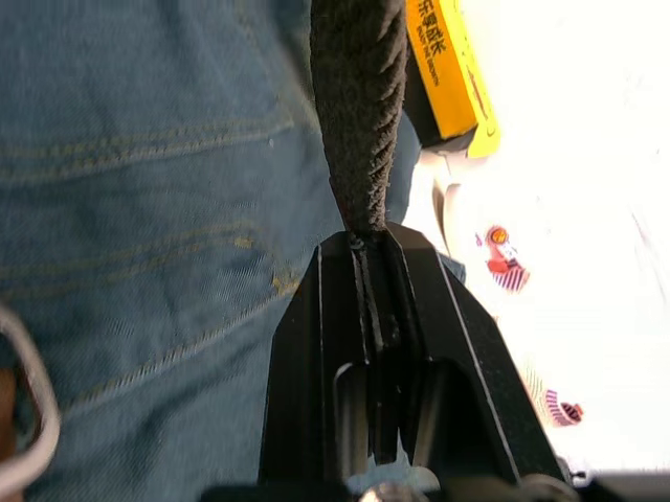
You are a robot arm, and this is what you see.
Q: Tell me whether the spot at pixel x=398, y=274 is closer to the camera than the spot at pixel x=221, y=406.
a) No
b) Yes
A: b)
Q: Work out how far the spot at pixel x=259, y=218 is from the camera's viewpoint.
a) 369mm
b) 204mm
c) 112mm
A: b)
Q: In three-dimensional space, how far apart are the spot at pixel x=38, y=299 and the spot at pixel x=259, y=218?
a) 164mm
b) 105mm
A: b)
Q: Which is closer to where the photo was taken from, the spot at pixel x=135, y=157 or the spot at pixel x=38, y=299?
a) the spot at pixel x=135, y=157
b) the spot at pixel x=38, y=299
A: b)
